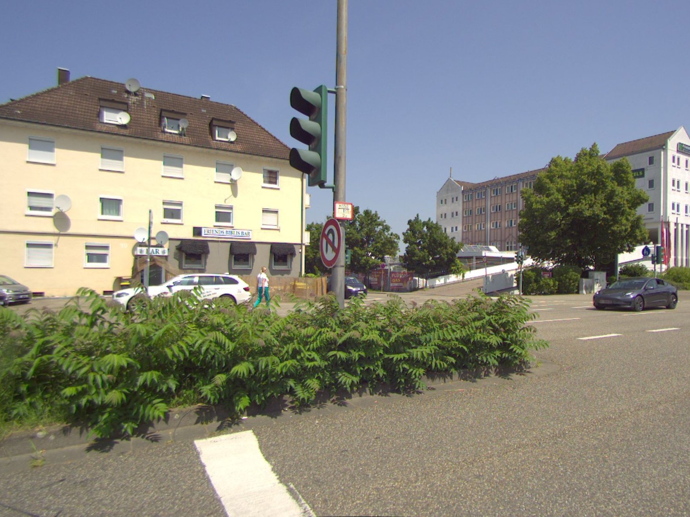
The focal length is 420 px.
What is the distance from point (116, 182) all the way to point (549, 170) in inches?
1179

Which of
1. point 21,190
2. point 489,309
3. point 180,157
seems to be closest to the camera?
point 489,309

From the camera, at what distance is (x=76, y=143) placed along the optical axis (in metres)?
25.5

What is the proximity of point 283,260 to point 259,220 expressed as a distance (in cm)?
329

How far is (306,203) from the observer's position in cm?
3328

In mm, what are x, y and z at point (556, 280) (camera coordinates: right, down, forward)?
(15362, 1565, 30191)

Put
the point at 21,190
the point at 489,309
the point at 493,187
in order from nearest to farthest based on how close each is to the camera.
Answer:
the point at 489,309, the point at 21,190, the point at 493,187

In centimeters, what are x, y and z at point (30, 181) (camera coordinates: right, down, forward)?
(-1752, -416, 2461)

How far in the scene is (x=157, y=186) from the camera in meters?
27.4

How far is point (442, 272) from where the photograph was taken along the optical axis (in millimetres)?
42675

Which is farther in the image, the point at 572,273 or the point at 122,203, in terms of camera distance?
the point at 572,273

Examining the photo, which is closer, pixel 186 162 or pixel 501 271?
pixel 186 162

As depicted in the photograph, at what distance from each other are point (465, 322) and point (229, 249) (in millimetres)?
24973

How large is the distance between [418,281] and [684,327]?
3728cm

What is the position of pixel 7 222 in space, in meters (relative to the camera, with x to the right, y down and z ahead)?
(-18.38, -1.88, 24.11)

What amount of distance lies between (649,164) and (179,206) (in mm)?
55261

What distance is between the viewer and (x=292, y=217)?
31.5 metres

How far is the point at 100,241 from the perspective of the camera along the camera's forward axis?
26.1 meters

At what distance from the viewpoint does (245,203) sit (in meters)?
29.9

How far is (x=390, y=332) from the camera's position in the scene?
515 cm

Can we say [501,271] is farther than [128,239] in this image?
Yes

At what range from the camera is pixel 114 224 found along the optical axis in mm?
26350

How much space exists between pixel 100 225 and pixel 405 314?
2593cm
